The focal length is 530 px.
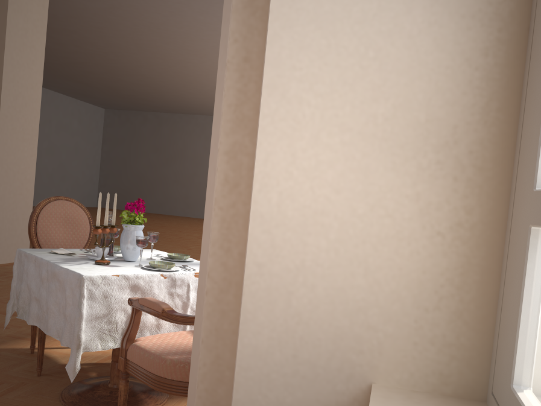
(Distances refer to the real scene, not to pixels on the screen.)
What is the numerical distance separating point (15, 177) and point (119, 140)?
16.0 metres

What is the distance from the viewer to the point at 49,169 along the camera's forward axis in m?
18.8

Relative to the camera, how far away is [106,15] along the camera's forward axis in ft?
31.9

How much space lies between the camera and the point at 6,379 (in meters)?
2.70

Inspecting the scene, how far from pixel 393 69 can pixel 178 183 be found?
68.1ft

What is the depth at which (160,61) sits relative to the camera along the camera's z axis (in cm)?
1280

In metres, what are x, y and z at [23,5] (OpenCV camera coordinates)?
(-2.78, -2.21, 6.13)

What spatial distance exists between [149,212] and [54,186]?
3.75 metres

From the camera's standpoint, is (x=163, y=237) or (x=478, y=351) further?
(x=163, y=237)

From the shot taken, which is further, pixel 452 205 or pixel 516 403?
pixel 452 205

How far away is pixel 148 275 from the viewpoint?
2252 millimetres

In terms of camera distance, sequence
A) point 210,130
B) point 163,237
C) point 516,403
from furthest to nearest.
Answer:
point 210,130 → point 163,237 → point 516,403

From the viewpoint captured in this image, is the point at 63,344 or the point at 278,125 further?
the point at 63,344

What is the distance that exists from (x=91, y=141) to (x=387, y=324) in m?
21.9

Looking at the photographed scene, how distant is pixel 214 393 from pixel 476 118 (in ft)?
2.14

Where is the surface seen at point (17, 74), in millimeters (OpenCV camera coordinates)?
(-2855, -1449, 6133)

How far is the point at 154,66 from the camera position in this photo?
13.3 m

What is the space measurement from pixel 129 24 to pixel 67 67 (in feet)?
17.4

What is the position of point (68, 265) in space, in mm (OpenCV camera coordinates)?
(-850, 264, 2255)

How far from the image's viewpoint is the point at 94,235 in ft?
34.0

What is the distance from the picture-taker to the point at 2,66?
233 inches

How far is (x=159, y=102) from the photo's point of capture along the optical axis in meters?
18.8

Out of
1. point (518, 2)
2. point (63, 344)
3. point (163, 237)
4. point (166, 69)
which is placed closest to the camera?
point (518, 2)
